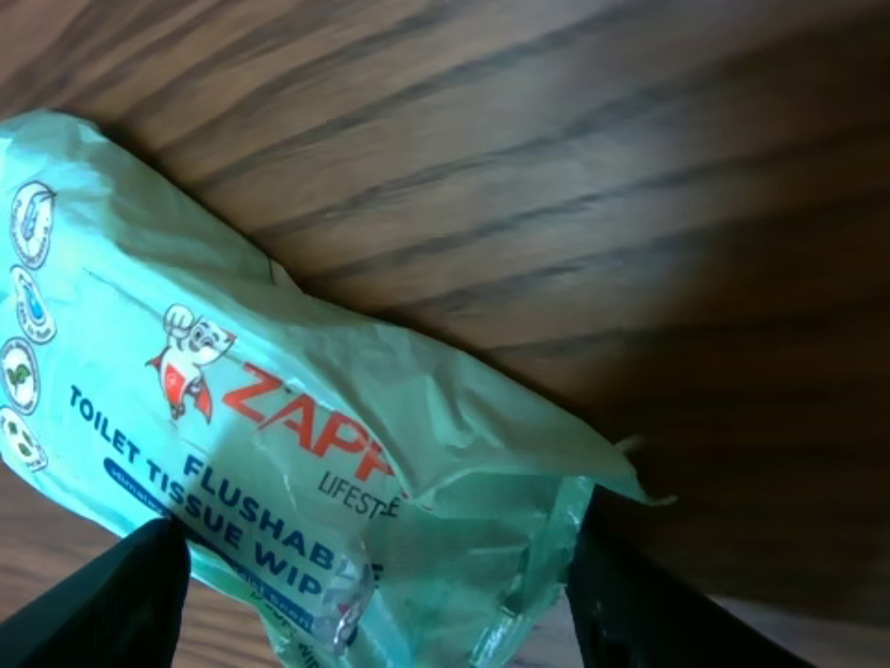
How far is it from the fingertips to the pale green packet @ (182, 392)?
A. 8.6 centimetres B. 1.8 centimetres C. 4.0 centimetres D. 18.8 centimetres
C. 4.0 centimetres
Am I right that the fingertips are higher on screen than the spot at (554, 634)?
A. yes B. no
A. yes
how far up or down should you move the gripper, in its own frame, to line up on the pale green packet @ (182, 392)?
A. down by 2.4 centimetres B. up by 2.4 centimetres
B. up by 2.4 centimetres
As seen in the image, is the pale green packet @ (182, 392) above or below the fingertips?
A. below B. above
B. above
